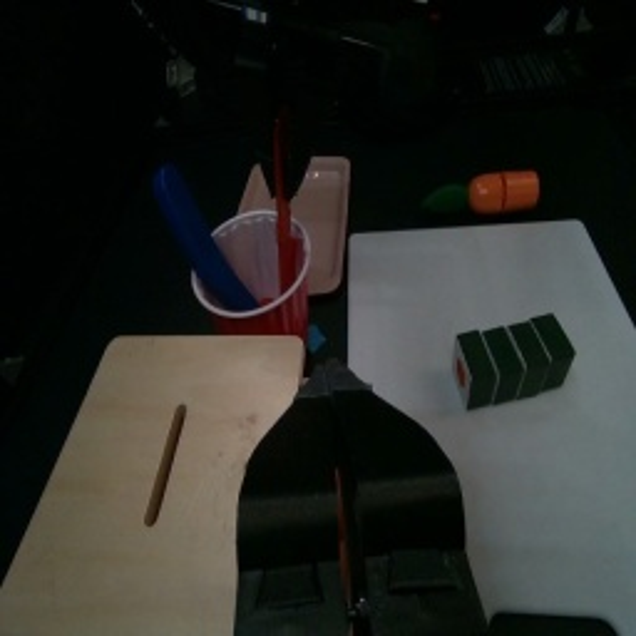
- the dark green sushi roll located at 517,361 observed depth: 31 cm.
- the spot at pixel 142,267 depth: 52 cm.
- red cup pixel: 262,267
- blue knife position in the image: 187,222
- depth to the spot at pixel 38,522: 21 cm.
